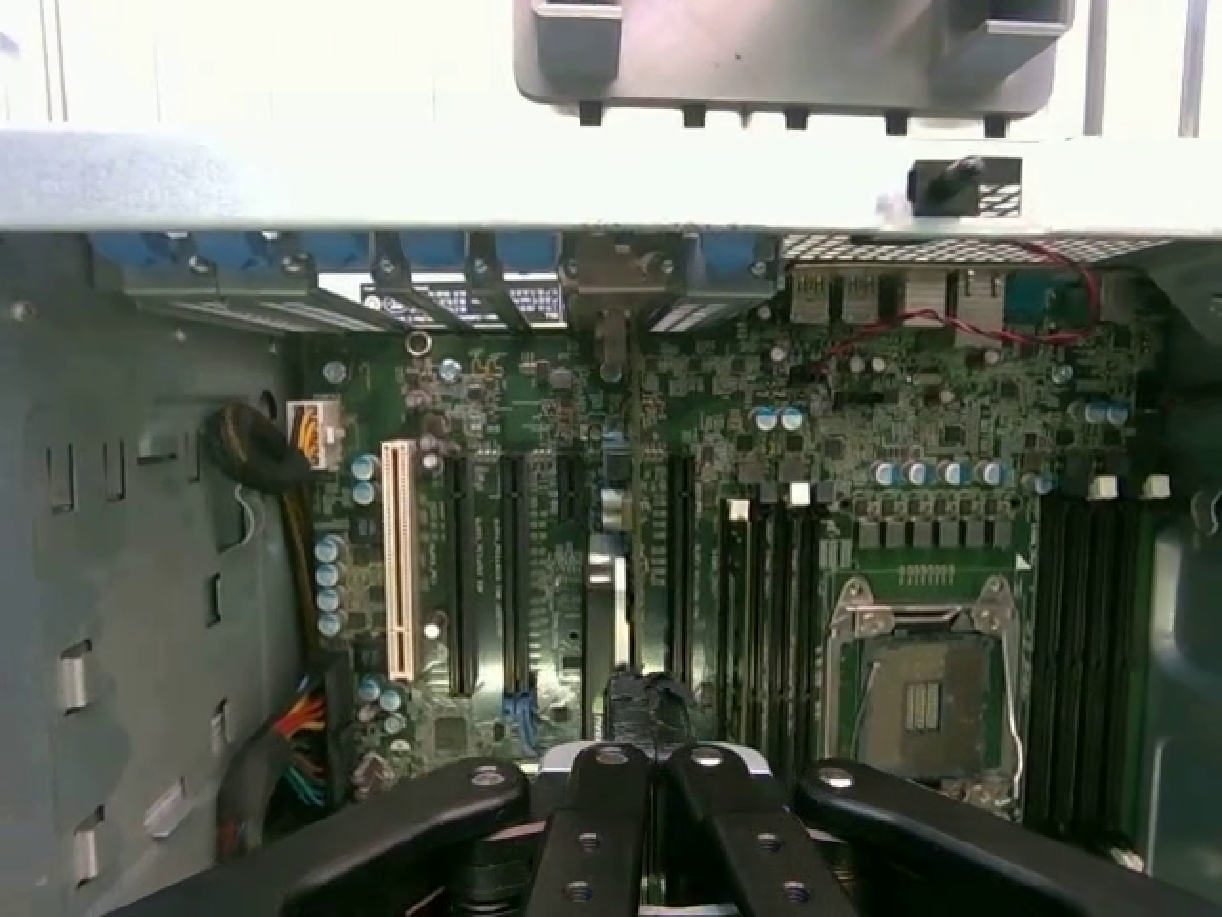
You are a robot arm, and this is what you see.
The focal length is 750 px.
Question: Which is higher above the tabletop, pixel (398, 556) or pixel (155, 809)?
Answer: pixel (155, 809)

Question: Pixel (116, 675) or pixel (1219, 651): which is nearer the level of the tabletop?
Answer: pixel (1219, 651)

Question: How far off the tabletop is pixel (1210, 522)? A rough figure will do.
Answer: 0.03 metres

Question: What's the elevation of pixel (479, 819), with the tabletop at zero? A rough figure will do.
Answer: 0.19 metres

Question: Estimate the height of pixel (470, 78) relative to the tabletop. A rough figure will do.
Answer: 0.00 metres

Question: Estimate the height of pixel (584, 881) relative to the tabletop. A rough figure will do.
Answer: 0.21 metres

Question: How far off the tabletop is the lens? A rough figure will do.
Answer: 0.29 metres

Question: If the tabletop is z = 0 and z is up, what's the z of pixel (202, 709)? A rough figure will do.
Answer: 0.07 metres

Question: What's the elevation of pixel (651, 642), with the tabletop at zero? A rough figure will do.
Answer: 0.00 metres

